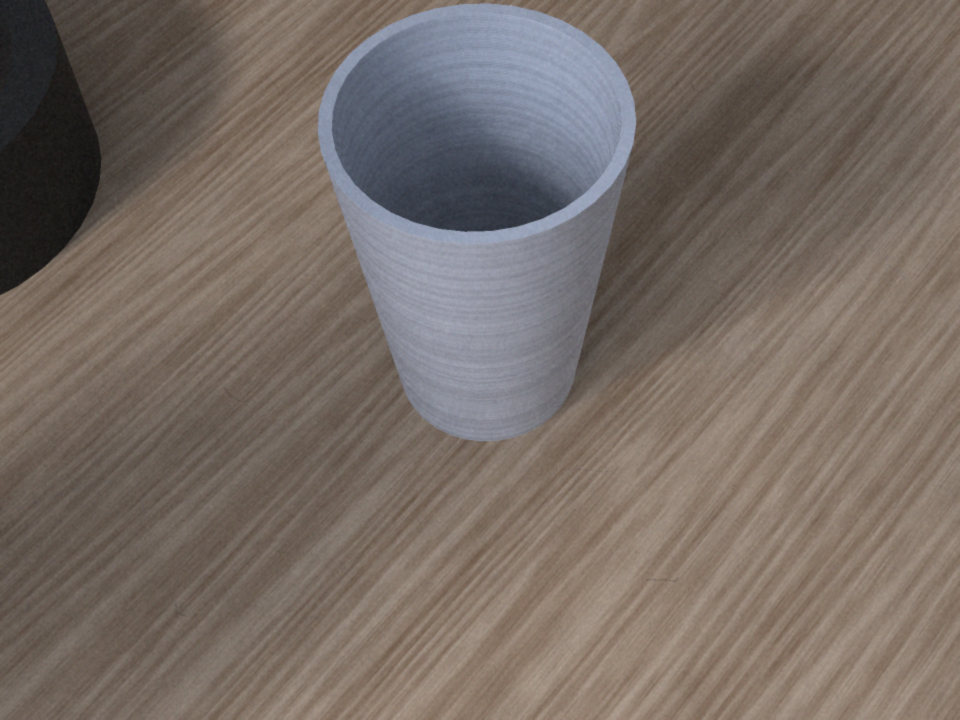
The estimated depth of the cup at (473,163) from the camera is 0.360 m.
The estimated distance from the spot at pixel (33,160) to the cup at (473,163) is 0.122 m.
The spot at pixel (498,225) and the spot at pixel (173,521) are 0.114 m apart.
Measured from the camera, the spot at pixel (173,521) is 0.368 m away.
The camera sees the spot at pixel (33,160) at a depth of 0.387 m.
